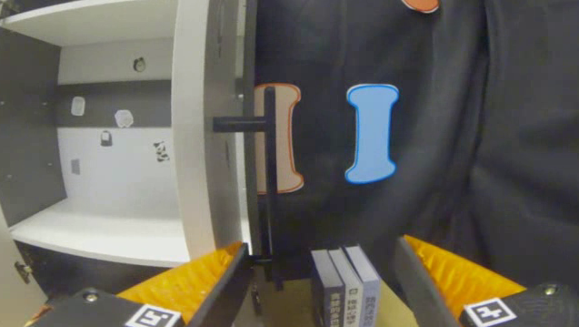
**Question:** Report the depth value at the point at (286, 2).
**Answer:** About 0.66 metres

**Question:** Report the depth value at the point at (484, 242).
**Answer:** About 0.74 metres

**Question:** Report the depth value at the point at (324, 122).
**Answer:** About 0.74 metres

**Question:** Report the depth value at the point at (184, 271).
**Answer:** About 0.12 metres

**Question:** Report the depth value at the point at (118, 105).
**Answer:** About 0.58 metres

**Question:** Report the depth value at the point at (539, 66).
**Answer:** About 0.54 metres

